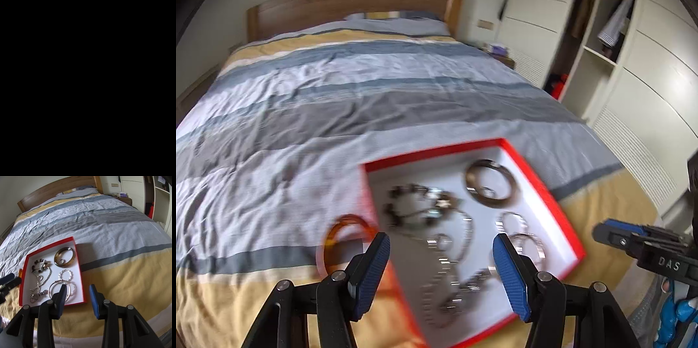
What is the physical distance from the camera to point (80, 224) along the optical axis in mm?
366

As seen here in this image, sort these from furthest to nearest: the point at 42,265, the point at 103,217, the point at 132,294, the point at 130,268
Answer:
the point at 103,217
the point at 42,265
the point at 130,268
the point at 132,294

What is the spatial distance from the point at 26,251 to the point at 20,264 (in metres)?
0.084

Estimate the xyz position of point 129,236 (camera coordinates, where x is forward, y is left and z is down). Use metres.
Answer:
(0.259, -0.163, -0.094)

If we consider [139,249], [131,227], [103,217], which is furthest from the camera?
[103,217]

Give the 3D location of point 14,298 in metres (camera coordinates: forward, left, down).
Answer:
(0.191, 0.265, 0.138)

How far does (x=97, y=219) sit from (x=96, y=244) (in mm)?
193

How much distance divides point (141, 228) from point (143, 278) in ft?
0.801

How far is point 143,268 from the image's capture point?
181 millimetres

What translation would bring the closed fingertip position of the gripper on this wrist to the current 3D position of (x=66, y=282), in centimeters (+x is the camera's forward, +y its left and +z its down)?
(8.4, 4.1, 1.5)

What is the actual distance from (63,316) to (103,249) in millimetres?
215

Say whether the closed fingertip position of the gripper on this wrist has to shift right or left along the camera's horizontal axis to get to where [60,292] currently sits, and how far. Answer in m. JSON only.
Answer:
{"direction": "left", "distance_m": 0.020}

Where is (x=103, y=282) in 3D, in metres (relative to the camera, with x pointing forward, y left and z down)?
(0.192, -0.043, 0.050)

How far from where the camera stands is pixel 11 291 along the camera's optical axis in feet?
0.680

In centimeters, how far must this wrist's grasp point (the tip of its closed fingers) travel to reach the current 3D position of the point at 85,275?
8.6

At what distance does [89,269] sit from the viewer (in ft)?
0.720

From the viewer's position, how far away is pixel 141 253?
0.206 m

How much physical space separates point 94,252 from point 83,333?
220 mm

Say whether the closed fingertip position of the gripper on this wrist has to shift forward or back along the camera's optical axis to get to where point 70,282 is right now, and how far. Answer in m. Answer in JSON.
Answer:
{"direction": "forward", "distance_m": 0.081}

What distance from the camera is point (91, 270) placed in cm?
21.7

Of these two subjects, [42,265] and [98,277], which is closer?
[98,277]

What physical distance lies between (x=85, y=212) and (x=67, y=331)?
594 mm

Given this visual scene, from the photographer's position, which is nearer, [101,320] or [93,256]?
[101,320]

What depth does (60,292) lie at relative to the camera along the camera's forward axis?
9.1 centimetres

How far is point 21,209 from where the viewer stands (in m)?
1.137

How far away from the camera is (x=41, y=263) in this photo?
0.266 meters

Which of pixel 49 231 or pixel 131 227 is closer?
pixel 131 227
